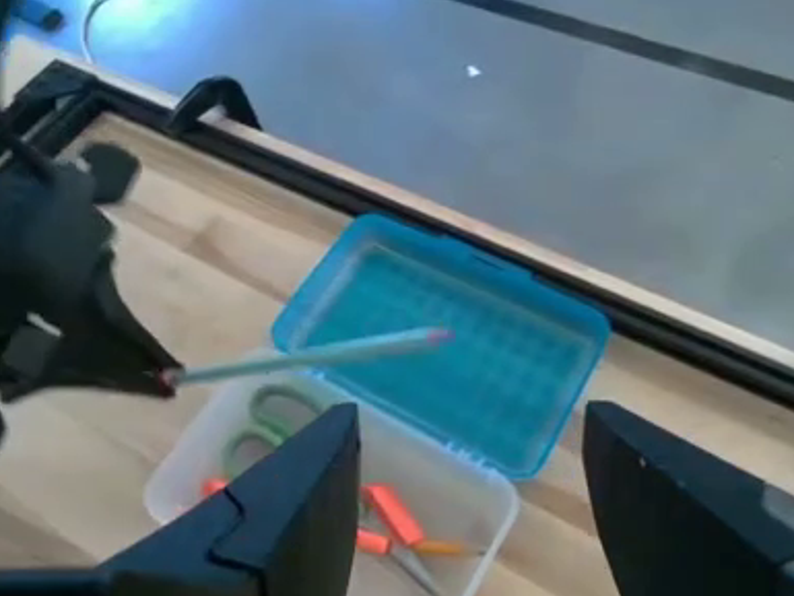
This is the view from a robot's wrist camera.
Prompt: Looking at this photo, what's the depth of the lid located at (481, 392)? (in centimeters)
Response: 47.7 centimeters.

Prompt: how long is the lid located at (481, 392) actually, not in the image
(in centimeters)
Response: 21.9 centimeters.

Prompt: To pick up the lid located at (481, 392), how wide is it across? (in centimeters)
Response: 13.7 centimeters.

